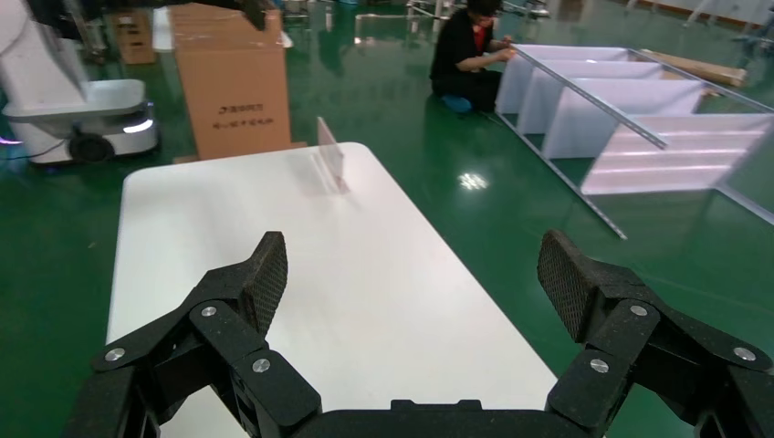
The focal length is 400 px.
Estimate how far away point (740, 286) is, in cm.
161.8
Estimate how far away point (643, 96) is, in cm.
207.1
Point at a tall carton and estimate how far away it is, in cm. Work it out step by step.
Location: (232, 78)
Opposite edges: (181, 81), (286, 66)
Apparent size = √((286 − 181)² + (81 − 66)²) = 106 px
True size ≈ 39.3 cm
Depth = focal length × true size / apparent size = 400 × 39.3 / 106 = 148.3 cm
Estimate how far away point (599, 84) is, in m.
2.006
